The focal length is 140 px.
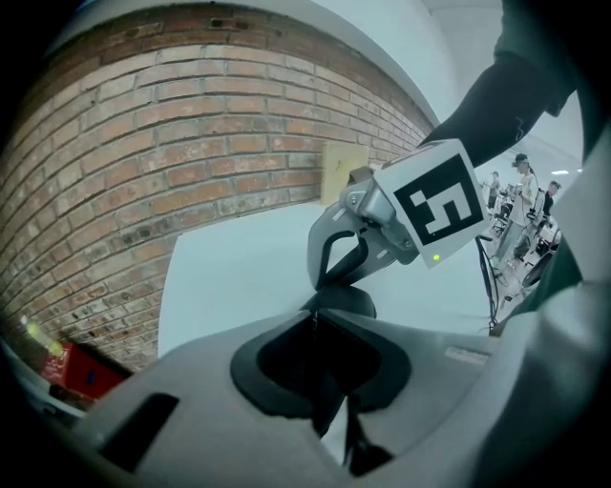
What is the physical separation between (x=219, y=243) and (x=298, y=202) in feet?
1.090

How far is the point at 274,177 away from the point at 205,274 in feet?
1.194

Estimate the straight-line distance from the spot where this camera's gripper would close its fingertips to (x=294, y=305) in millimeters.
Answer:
83

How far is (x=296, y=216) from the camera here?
17.45 inches

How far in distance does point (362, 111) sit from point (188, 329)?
90.4cm

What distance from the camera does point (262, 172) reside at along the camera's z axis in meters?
0.418

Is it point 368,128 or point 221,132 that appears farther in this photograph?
point 368,128

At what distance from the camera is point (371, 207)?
0.099 meters

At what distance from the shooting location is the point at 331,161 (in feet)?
1.483

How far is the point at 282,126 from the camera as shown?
38.2 centimetres

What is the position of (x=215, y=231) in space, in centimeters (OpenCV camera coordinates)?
(-26.1, -2.9, 35.9)

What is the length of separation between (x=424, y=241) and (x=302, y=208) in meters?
0.446

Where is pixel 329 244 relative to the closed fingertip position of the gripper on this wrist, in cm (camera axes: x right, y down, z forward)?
(1.5, -5.0, 5.0)

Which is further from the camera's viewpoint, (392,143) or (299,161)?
(392,143)

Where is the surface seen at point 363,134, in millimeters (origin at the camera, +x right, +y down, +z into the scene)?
(259, -517, 577)

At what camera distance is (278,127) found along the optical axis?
0.378 meters

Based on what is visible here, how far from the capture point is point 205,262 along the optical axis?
0.246 m

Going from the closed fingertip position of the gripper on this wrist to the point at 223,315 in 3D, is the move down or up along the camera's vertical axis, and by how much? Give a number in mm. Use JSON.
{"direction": "down", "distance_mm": 43}

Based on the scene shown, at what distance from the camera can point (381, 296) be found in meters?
0.193

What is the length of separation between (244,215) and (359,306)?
1.423ft

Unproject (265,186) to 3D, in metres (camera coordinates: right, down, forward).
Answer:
(-0.143, -0.183, 0.446)

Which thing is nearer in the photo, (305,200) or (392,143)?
(305,200)

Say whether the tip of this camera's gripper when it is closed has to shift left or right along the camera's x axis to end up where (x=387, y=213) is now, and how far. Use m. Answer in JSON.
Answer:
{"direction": "right", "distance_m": 0.049}

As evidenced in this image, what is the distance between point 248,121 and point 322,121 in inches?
10.74

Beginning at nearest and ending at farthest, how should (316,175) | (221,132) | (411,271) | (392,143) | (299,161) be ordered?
(411,271) < (221,132) < (299,161) < (316,175) < (392,143)

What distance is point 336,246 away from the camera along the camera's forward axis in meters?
0.308

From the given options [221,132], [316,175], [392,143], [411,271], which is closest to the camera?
[411,271]
